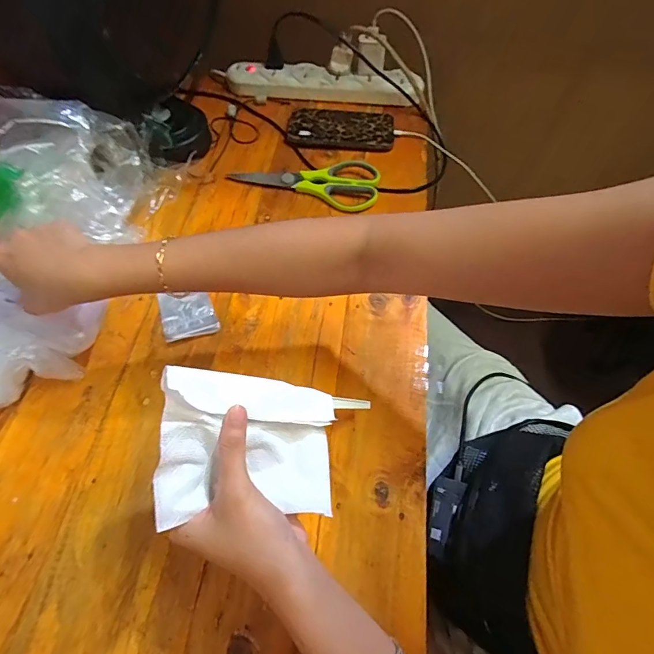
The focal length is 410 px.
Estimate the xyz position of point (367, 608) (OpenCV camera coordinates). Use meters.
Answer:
(0.030, 0.210, 0.309)

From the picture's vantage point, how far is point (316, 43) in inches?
23.76

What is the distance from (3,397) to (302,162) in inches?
17.17

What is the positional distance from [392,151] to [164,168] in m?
0.31

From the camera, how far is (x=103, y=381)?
0.41m

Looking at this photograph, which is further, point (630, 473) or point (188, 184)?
point (188, 184)

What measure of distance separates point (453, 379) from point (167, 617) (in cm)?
45.6

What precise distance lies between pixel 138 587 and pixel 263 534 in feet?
0.49

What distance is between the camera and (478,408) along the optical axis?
22.27 inches

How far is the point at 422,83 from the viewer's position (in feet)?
2.13

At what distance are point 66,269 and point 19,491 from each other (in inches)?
8.06

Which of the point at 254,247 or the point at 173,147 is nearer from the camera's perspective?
the point at 254,247

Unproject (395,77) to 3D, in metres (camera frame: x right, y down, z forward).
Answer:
(0.103, -0.375, 0.622)

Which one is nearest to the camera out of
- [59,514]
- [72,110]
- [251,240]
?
[251,240]

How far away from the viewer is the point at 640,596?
0.670 feet

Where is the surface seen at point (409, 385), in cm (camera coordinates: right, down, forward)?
(8.1, 5.8, 40.7)

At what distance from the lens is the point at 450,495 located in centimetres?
43.4

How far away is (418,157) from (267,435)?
1.526 ft

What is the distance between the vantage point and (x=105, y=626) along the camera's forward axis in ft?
1.02

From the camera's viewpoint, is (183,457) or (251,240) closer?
(183,457)

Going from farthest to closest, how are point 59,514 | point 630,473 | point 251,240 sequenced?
point 59,514 > point 251,240 > point 630,473

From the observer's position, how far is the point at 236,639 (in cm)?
30.5

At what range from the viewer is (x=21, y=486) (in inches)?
14.22
